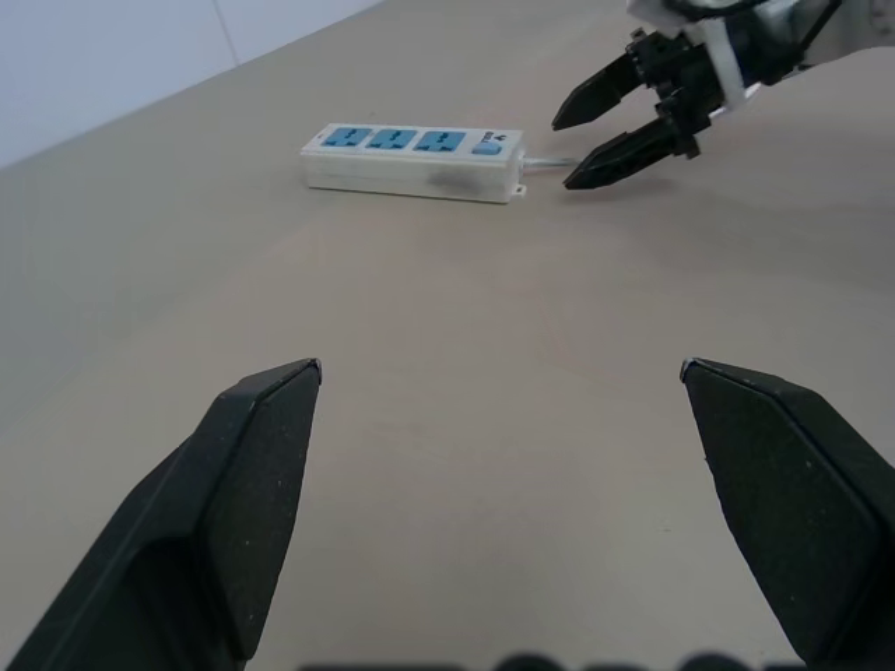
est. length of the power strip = 169 mm.
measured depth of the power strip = 385 mm.
